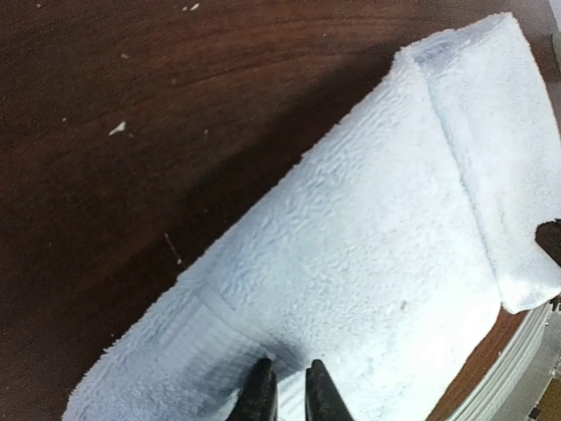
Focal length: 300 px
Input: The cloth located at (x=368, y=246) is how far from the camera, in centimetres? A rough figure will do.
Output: about 11 centimetres
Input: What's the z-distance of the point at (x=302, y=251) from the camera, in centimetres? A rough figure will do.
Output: about 10 centimetres
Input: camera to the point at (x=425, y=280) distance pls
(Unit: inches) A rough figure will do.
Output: about 5 inches
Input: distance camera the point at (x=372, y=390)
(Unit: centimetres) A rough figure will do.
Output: about 12 centimetres
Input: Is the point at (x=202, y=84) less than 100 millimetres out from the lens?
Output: yes
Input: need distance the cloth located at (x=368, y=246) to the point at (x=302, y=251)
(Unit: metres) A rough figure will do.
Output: about 0.03 metres
